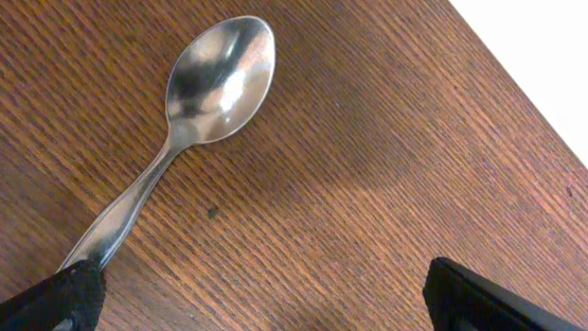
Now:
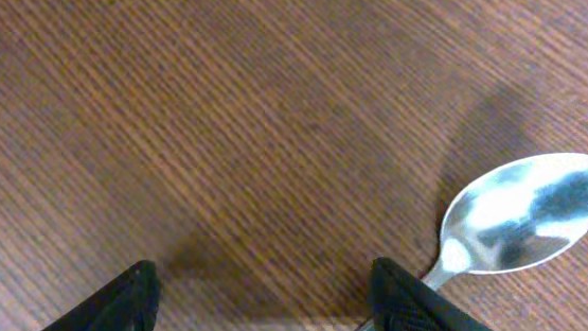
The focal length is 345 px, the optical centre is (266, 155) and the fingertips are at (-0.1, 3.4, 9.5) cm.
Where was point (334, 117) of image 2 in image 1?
[150, 29]
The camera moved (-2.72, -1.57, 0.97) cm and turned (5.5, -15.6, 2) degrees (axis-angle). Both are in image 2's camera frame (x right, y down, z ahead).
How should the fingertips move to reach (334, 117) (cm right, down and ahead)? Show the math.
In image 1: (150, 29)
Lens distortion: small
Without the rotation = (150, 29) rotated by (-5.5, 15.6, -2) degrees = (246, 73)
Shift in x = 246 − 334 = -88 px
Pixels from centre = 246 − 266 = -20 px
Depth = (focal length × move right − pixels from centre × move ahead) ÷ shift = (345 × (-2.72) − (-20) × 0.97) ÷ (-88) = (-938.4 − (-19.4)) ÷ (-88) = -919 ÷ (-88) = 10.4 cm
Right of the camera = (x − centre x) × depth ÷ focal length = (334 − 266) × 10.4 ÷ 345 = 2.0 cm
Down from the camera = (y − centre y) × depth ÷ focal length = (117 − 155) × 10.4 ÷ 345 = -1.1 cm
From the fingertips = (right, down, depth) − fingertips = (2.0, -1.1, 10.4) − (-0.1, 3.4, 9.5) = (2.1, -4.5, 0.9) cm
Would the fingertips close on that exact spot? no
